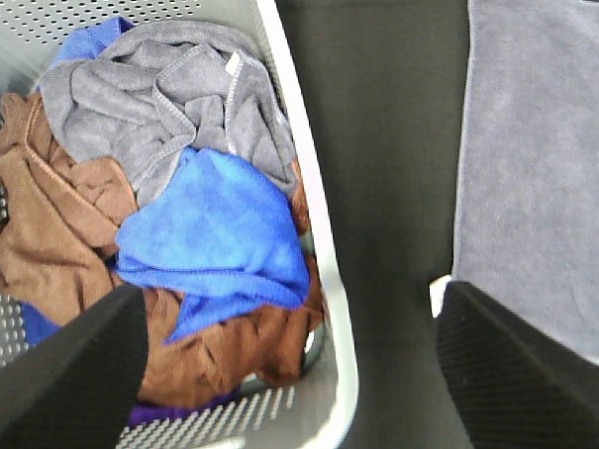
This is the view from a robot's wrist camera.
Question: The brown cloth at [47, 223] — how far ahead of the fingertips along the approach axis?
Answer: ~9.9 inches

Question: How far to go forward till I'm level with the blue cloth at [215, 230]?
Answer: ~9.6 inches

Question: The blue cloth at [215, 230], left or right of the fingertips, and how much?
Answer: left by 2.2 inches

